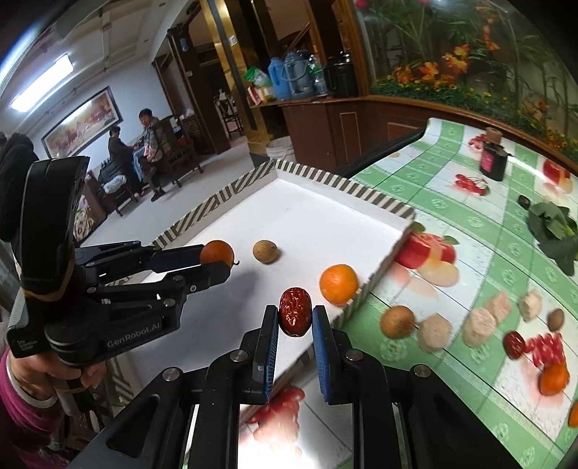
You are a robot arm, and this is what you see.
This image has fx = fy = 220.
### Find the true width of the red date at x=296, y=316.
That'd be about 0.018 metres.

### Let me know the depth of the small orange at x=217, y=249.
Roughly 0.183 metres.

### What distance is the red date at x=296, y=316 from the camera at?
The depth is 0.115 metres.

